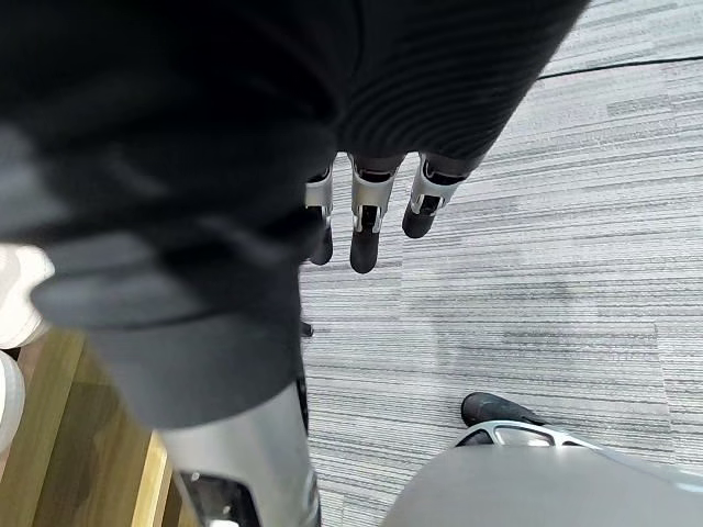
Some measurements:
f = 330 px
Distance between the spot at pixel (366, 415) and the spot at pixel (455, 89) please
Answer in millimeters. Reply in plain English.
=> I get 562 millimetres.
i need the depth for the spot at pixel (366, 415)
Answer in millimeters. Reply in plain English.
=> Roughly 559 millimetres from the viewpoint.
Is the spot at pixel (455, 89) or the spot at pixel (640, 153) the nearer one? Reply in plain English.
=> I'd say the spot at pixel (455, 89).
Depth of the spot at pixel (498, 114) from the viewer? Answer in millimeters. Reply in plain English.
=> Depth: 81 millimetres.
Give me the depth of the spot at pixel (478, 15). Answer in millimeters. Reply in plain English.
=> Approximately 50 millimetres.
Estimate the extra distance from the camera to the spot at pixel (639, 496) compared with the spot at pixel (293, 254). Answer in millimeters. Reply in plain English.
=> By about 62 millimetres.
